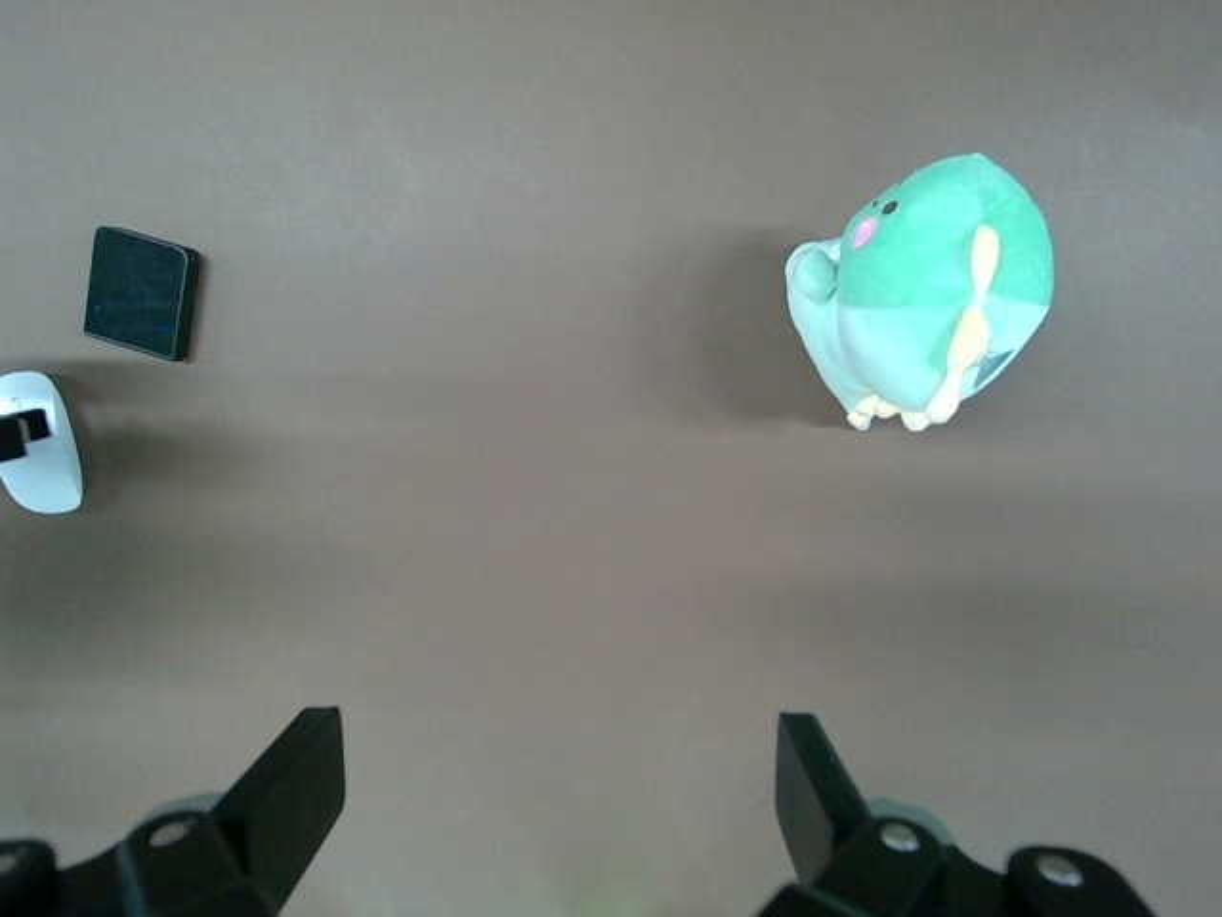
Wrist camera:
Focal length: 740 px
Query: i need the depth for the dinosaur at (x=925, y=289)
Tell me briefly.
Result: The camera is 348 mm from the dinosaur at (x=925, y=289).
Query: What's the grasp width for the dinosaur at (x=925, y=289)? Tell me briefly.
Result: 107 mm or so.
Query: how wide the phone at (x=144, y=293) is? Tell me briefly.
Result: That'd be about 79 mm.
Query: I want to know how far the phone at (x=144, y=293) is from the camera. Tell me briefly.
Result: I'd say 541 mm.
